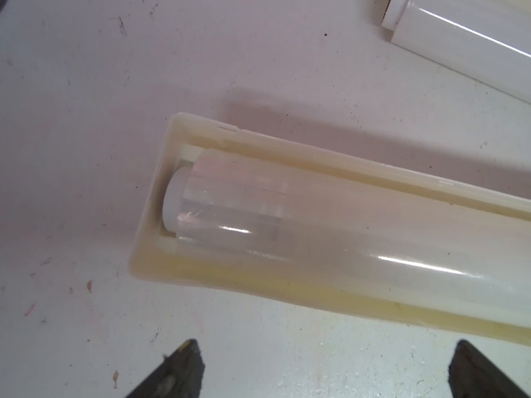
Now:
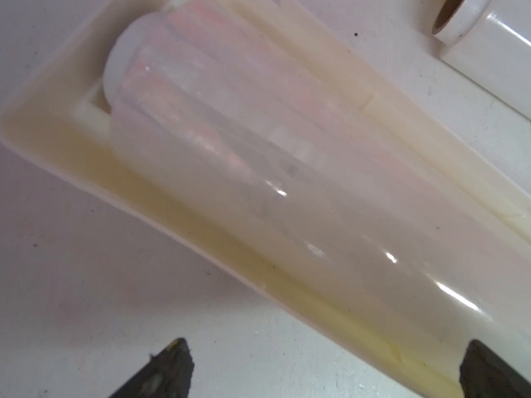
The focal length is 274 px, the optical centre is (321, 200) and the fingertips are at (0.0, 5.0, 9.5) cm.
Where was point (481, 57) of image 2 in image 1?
[417, 35]
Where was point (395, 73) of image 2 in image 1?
[357, 57]
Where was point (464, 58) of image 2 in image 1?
[406, 38]
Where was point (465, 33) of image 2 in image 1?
[399, 20]
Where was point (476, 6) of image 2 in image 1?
[401, 0]
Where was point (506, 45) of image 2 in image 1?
[429, 23]
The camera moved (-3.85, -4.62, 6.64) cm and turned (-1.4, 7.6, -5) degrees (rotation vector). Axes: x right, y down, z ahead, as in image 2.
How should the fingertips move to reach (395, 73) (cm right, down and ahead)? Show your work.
In image 1: (357, 57)
Lens distortion: small
Corrected for the turn = (357, 57) rotated by (1.4, -7.6, 5) degrees = (333, 52)
Disparity in x = 333 − 395 = -62 px
Pixels from centre = 333 − 321 = 12 px
Depth = (focal length × move right − pixels from centre × move ahead) ÷ disparity = (274 × (-3.85) − 12 × 6.64) ÷ (-62) = (-1054.9 − 79.68) ÷ (-62) = -1134.58 ÷ (-62) = 18.3 cm
Right of the camera ≈ 4.9 cm
Down from the camera ≈ -7.9 cm
Offset = (right, down, depth) − fingertips = (4.9, -7.9, 18.3) − (0.0, 5.0, 9.5) = (4.9, -12.9, 8.8) cm
Between the fingers? no
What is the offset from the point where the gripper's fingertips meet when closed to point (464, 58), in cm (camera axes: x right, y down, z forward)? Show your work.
In image 1: (406, 38)
Lens distortion: small
Corrected for the turn = (406, 38) rotated by (1.4, -7.6, 5) degrees = (382, 41)
Disparity in x = 382 − 464 = -82 px
Pixels from centre = 382 − 321 = 61 px
Depth = (focal length × move right − pixels from centre × move ahead) ÷ disparity = (274 × (-3.85) − 61 × 6.64) ÷ (-82) = (-1054.9 − 405.04) ÷ (-82) = -1459.94 ÷ (-82) = 17.8 cm
Right of the camera ≈ 9.3 cm
Down from the camera ≈ -8.6 cm
Offset = (right, down, depth) − fingertips = (9.3, -8.6, 17.8) − (0.0, 5.0, 9.5) = (9.3, -13.6, 8.3) cm
Between the fingers? no
